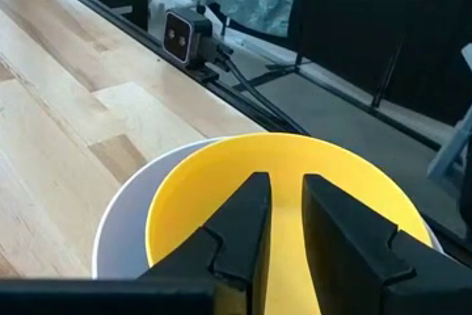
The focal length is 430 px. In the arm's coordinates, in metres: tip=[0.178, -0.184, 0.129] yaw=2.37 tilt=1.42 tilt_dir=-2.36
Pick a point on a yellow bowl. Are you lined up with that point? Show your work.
Yellow bowl: pixel (205, 179)
Going straight down, the gripper lands: below the image
Offset right in the image ≈ -0.025 m
Offset up in the image ≈ 0.087 m
Image right, in the arm's axes = (cos(yaw), sin(yaw)) = (cos(2.37), sin(2.37)) = (-0.717, 0.697)
Image up, in the arm's axes = (-sin(yaw), cos(yaw)) = (-0.697, -0.717)
Move = offset right × image right + offset up × image up = -0.025 × (-0.717, 0.697) + 0.087 × (-0.697, -0.717) = (-0.043, -0.080) m
New position = tip + move = (0.178, -0.184) + (-0.043, -0.080) = (0.135, -0.264) m
Length of the move = √((-0.043)² + (-0.080)²) = 0.091 m
Lined up (within 0.02 m)? 0.091 ≥ 0.02, so no
